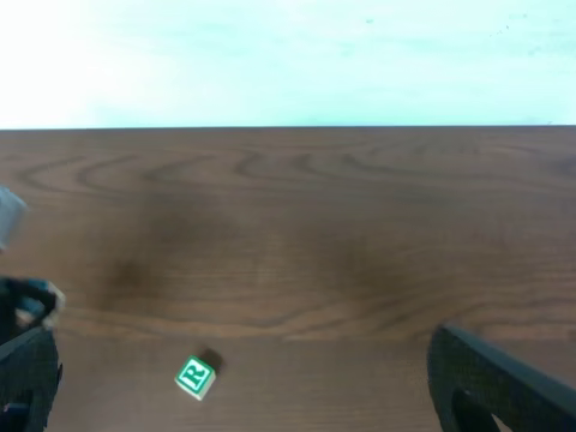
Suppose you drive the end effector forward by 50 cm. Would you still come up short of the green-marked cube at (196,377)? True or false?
False.
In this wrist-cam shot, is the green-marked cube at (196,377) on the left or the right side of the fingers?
Pretty sure it's left.
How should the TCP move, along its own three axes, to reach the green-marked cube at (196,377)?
It's 4.3 cm to the left, 24.5 cm down and 21.9 cm forward in the gripper's frame.
